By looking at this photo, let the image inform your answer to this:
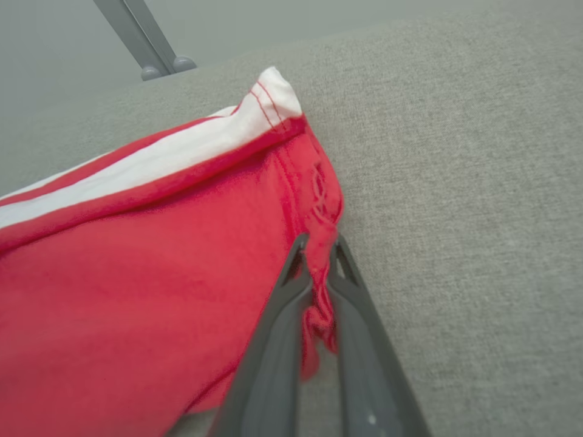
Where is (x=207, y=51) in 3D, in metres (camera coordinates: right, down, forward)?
(-0.153, -0.307, 0.553)

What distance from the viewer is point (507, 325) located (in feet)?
0.305

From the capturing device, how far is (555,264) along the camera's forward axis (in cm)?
9.9

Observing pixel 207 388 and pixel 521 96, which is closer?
pixel 207 388

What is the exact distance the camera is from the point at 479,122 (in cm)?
14.2

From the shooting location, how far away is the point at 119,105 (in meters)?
0.243

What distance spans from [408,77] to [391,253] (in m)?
0.117

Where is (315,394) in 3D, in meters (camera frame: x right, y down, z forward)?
(0.008, 0.057, 0.095)

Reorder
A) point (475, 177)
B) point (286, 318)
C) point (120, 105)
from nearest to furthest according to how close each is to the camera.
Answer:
1. point (286, 318)
2. point (475, 177)
3. point (120, 105)

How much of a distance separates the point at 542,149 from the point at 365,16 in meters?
0.492

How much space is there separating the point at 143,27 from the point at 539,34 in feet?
1.894

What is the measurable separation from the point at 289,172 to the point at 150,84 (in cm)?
20.0

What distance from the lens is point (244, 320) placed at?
11.0 centimetres

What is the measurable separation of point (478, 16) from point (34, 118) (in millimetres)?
375

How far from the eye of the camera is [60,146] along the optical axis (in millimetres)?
221

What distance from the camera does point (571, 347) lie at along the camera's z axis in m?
0.085

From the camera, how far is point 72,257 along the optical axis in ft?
0.435

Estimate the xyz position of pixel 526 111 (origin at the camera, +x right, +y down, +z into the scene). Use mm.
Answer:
(116, -53, 139)

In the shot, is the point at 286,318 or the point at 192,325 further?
the point at 192,325

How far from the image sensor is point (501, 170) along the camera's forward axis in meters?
0.124

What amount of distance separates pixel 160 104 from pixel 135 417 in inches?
7.96

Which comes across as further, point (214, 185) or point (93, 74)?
point (93, 74)

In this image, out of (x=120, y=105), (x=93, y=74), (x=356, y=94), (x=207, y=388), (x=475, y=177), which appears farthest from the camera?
(x=93, y=74)
